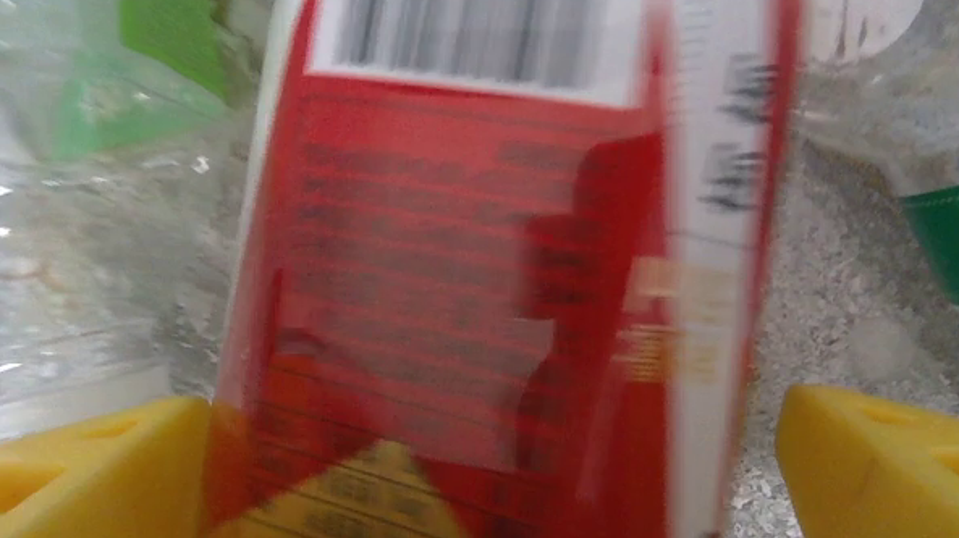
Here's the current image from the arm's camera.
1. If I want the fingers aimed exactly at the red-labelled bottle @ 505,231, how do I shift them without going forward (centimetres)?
0.0 right; 4.0 up
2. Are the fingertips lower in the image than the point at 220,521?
no
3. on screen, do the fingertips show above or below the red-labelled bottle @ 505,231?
below
